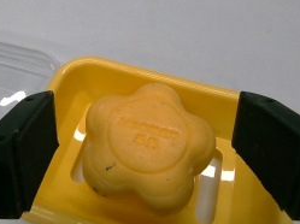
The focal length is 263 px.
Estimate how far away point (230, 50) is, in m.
0.207
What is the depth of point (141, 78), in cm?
14.9
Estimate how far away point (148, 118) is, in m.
0.123
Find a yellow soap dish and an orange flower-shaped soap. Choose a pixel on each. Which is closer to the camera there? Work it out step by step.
Yellow soap dish: pixel (115, 77), depth ≈ 15.5 cm
Orange flower-shaped soap: pixel (148, 146), depth ≈ 11.5 cm
Comparison: 11.5 < 15.5
Answer: orange flower-shaped soap
